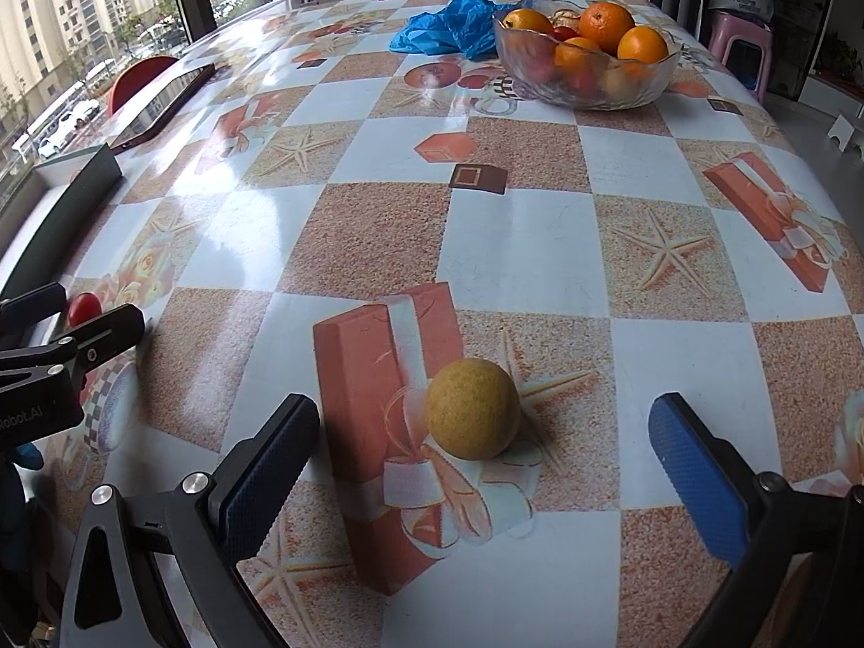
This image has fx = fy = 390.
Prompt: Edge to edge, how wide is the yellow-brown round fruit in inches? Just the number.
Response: 1.0

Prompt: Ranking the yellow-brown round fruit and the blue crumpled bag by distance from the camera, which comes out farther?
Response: blue crumpled bag

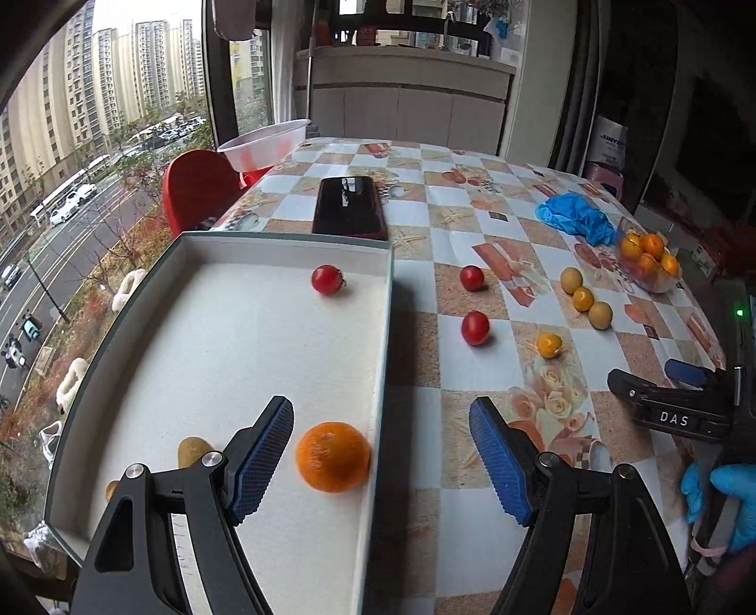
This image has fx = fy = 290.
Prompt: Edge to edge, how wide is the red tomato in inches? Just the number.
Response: 1.0

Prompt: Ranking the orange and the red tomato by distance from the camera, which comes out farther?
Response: red tomato

